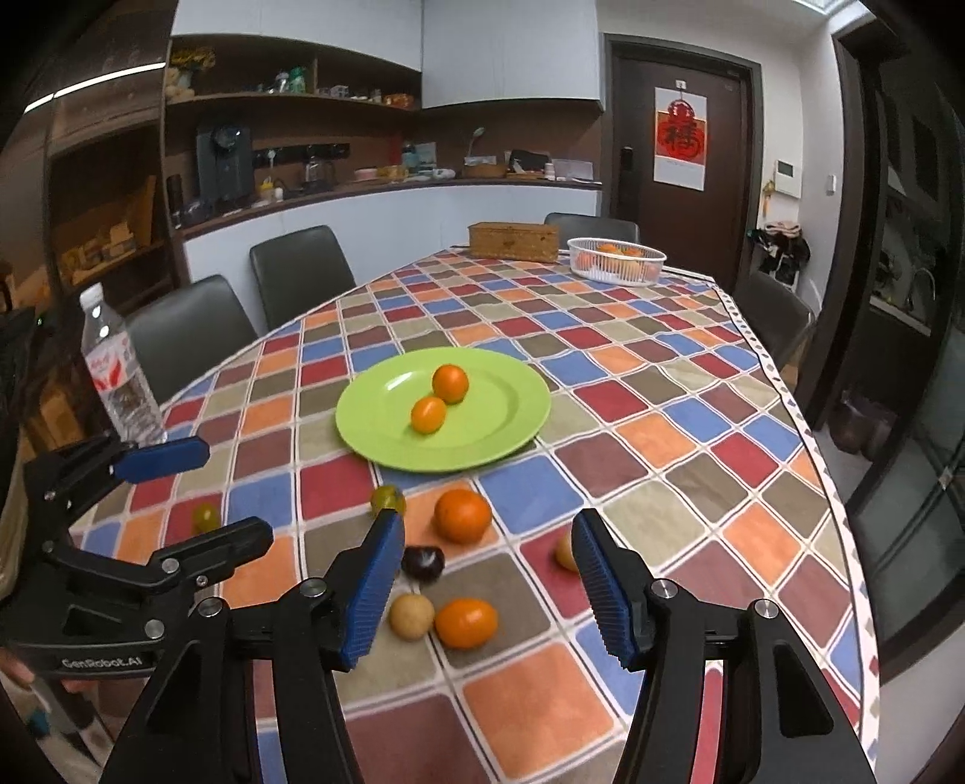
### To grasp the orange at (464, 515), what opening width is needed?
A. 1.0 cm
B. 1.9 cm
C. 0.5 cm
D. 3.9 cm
D

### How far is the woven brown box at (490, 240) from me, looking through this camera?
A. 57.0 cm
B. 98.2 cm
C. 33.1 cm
B

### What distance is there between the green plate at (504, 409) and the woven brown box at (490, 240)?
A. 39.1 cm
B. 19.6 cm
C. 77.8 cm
C

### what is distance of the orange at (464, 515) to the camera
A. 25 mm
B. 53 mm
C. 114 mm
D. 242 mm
D

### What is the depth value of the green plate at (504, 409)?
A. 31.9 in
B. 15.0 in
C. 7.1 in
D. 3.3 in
B

